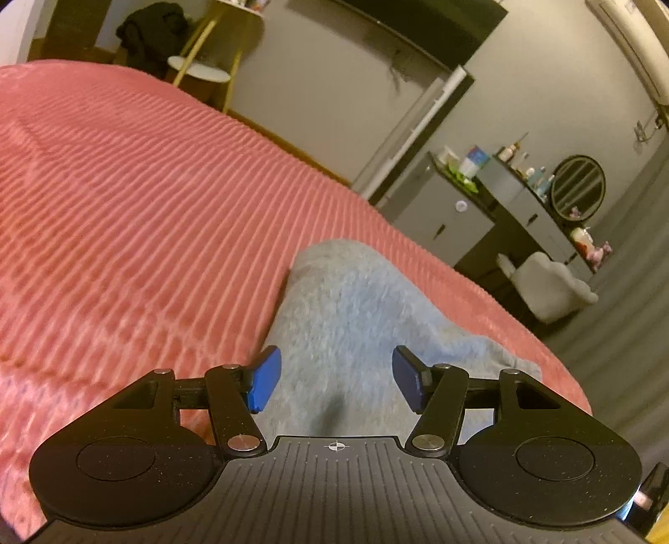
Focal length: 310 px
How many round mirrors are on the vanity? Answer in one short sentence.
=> There is one round mirror on the vanity.
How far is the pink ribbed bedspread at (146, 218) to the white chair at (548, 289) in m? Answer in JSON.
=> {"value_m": 1.51}
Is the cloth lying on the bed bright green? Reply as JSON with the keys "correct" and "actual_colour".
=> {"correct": false, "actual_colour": "grey"}
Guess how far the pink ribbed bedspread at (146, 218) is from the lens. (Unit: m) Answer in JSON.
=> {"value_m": 0.25}
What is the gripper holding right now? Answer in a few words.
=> Nothing; its jaws are open
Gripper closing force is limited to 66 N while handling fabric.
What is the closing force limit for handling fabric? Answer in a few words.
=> 66 N
